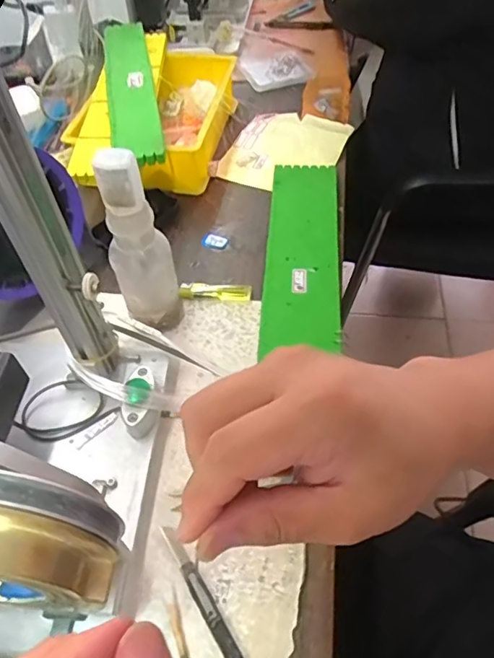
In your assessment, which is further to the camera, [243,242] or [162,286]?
[243,242]

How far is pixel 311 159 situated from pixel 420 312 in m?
0.818

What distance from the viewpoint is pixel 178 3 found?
0.890 m

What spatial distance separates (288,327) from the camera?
1.729 feet

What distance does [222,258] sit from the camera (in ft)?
2.010

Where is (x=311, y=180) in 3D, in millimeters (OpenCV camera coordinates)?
(82, -190, 673)

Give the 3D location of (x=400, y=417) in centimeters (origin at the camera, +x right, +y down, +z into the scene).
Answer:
(6.0, 3.4, 20.6)

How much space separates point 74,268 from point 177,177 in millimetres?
306

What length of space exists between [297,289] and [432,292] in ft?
3.029

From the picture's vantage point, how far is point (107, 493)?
423 millimetres

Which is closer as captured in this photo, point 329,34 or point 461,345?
point 329,34

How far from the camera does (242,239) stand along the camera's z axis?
628 mm

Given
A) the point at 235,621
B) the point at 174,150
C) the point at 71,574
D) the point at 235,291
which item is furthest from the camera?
the point at 174,150

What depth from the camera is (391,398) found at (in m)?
0.207

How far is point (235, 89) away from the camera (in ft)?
2.675

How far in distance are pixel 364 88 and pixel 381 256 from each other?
28.9 centimetres

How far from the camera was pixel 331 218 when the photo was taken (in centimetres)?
62.5

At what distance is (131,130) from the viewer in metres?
0.604

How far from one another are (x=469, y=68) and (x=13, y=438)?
2.624ft

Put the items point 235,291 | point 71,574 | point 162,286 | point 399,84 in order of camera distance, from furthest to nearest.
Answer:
point 399,84
point 235,291
point 162,286
point 71,574

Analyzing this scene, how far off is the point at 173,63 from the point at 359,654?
755 mm

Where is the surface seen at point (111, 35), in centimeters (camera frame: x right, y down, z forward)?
(-18.6, -40.4, 72.5)
